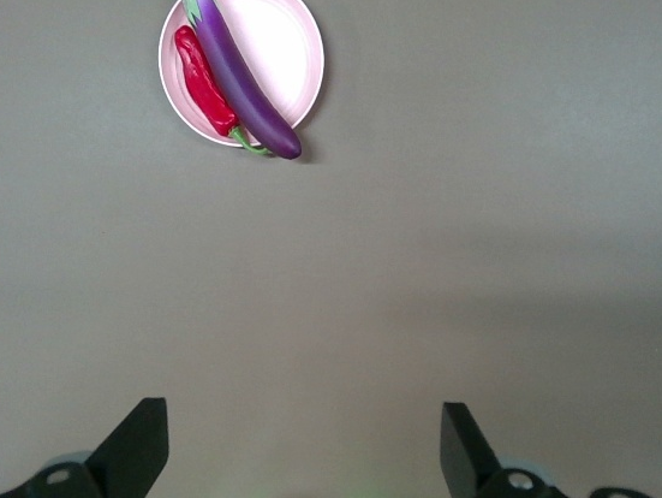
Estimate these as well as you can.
the purple eggplant at column 242, row 67 depth value: 53 cm
the spot at column 311, row 52 depth value: 56 cm
the pink plate at column 285, row 37 camera distance: 56 cm
the red chili at column 202, row 79 to the pink plate at column 285, row 37 straight line: 11 cm
the red chili at column 202, row 79 depth estimate: 55 cm
the spot at column 429, row 424 z-depth: 65 cm
